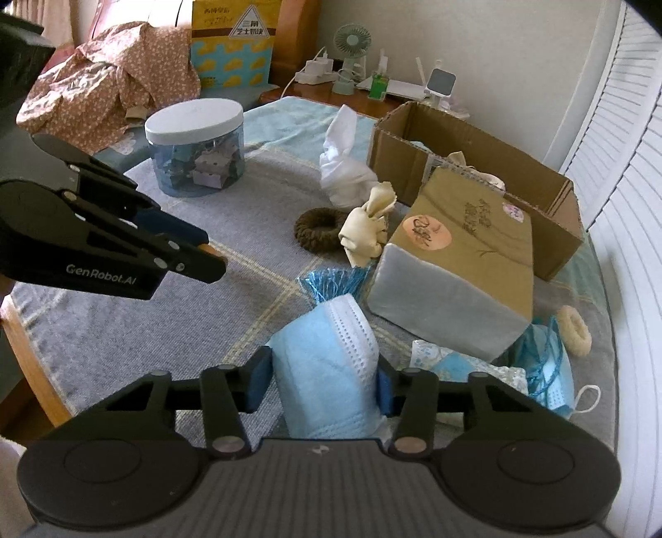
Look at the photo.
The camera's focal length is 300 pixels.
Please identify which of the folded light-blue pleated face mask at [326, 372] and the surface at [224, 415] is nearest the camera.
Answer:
the surface at [224, 415]
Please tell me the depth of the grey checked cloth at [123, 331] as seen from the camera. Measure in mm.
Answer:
Looks like 169 millimetres.
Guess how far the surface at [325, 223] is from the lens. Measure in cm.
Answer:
It's 24.8 centimetres away.
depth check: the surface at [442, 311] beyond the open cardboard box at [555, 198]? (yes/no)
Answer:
no
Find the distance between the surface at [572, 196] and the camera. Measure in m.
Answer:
Around 0.249 metres.
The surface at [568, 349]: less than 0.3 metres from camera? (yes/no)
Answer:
yes
